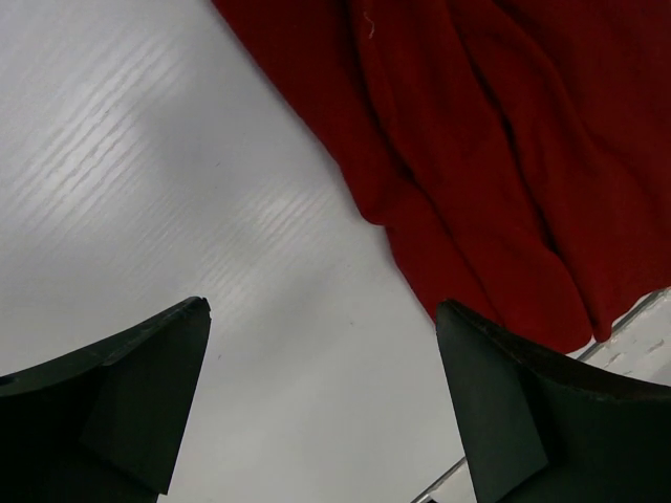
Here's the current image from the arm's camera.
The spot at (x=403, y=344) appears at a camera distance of 277mm.
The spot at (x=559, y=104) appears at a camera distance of 220mm.
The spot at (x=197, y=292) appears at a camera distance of 218mm.
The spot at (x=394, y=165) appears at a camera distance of 210mm.
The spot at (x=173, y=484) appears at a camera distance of 272mm.
